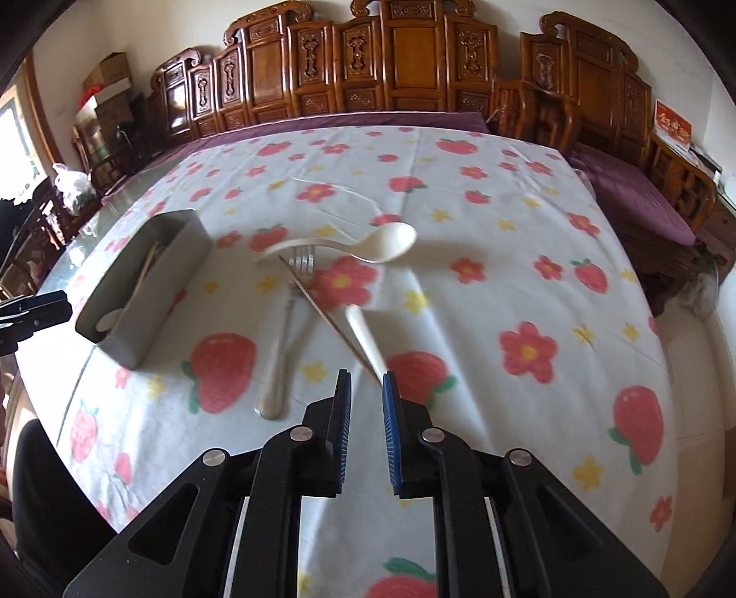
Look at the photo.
**Question:** depth of the spot at pixel (x=485, y=259)
**Answer:** Approximately 26.8cm.

**Question:** distance camera the white fork at (x=364, y=336)
**Answer:** Estimated at 22.0cm.

**Question:** Which sits further from the lens, the spot at pixel (x=135, y=327) or the spot at pixel (x=229, y=442)?
**Answer:** That would be the spot at pixel (x=135, y=327).

**Question:** Would you say the spot at pixel (x=333, y=417) lies more than 11cm from where the camera is? Write 1 for yes and 0 for no.
**Answer:** 0

**Question:** The spot at pixel (x=420, y=463) or the spot at pixel (x=160, y=337): which one is nearer the camera?
**Answer:** It's the spot at pixel (x=420, y=463).

**Question:** How long would a straight line from the white fork at (x=364, y=336) to the spot at pixel (x=160, y=337) be?
**Answer:** roughly 22.5cm

**Question:** How far are the spot at pixel (x=333, y=417) and the spot at pixel (x=485, y=259) from each other?
**Answer:** 24.0cm

**Question:** Could you estimate how far the spot at pixel (x=402, y=274) is from the camera?
**Answer:** Estimated at 26.6cm.

